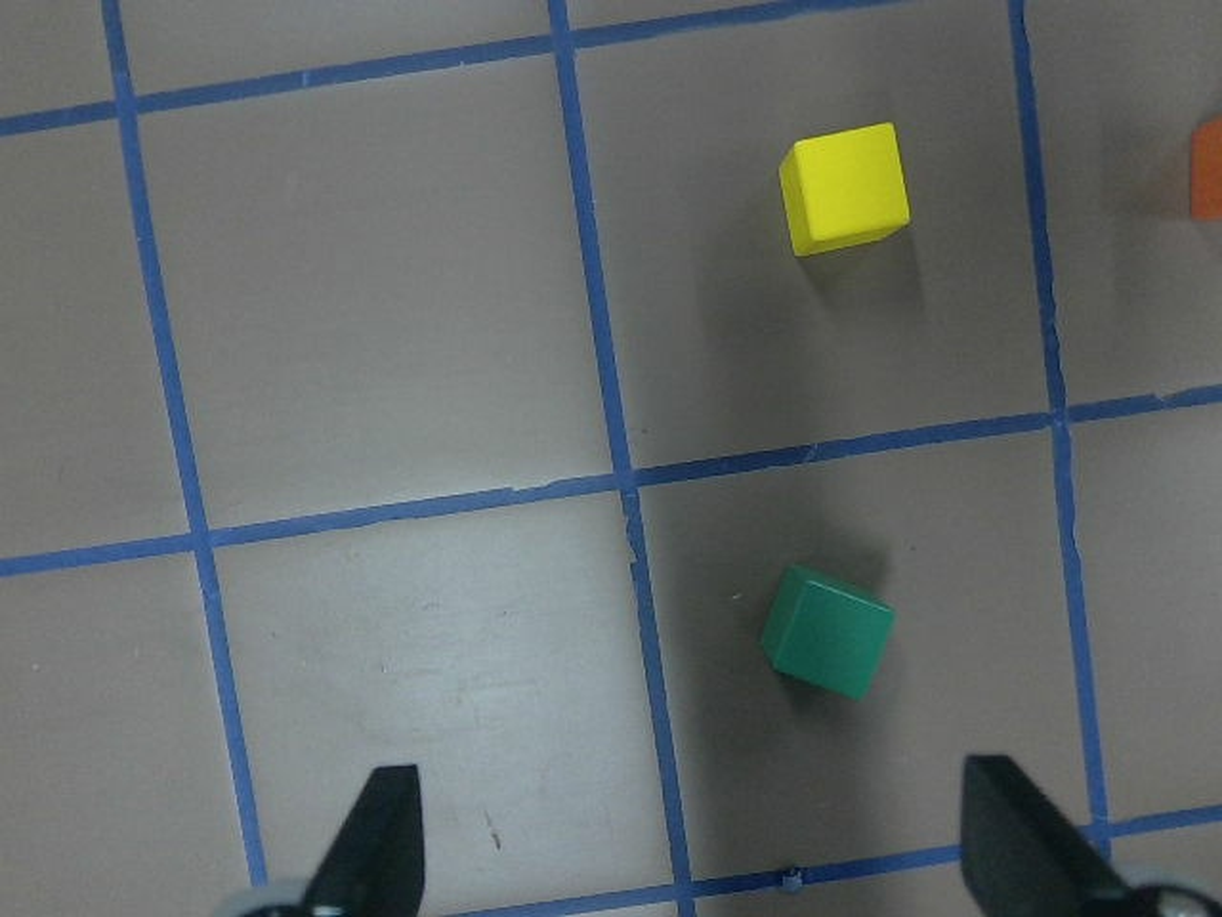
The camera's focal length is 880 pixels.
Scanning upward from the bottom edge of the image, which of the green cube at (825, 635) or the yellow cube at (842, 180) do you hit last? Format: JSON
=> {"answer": "the yellow cube"}
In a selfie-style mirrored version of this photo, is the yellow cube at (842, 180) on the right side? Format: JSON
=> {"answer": "no"}
